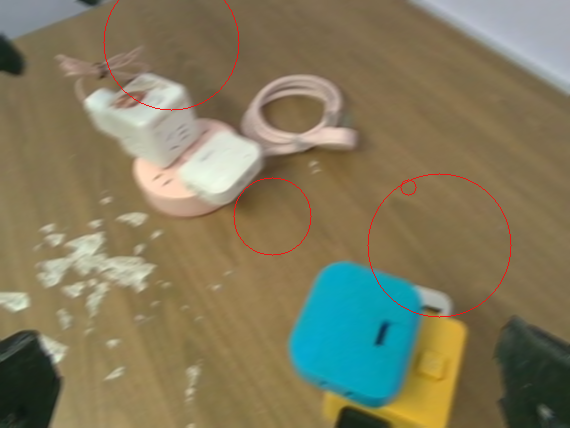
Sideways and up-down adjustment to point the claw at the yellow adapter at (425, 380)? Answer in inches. Move 2.9 in right and 4.4 in down.
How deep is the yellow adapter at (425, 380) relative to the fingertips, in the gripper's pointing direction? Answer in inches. Around 3.7 in forward.
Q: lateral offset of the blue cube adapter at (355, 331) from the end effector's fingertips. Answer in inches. Should be 1.5 in right.
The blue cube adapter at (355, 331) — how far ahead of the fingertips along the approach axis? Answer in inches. Close to 4.2 in.
